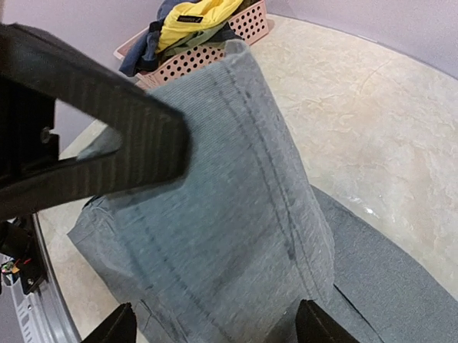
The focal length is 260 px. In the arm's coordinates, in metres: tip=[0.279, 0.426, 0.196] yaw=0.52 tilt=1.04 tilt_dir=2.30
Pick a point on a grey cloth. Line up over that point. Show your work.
Grey cloth: at (220, 251)
Spot straight below the gripper: (216, 318)
Offset right in the image ≈ 0.012 m
Offset up in the image ≈ 0.019 m
Image right, in the arm's axes = (cos(yaw), sin(yaw)) = (cos(0.52), sin(0.52)) = (0.868, 0.497)
Image up, in the arm's axes = (-sin(yaw), cos(yaw)) = (-0.497, 0.868)
Move = offset right * image right + offset up * image up = 0.012 * (0.868, 0.497) + 0.019 * (-0.497, 0.868) = (0.001, 0.022) m
New position = tip + move = (0.279, 0.426) + (0.001, 0.022) = (0.280, 0.448) m
Length of the move = sqrt(0.001^2 + 0.022^2) = 0.022 m
Lined up already (within 0.02 m)? 0.022 >= 0.02, so no
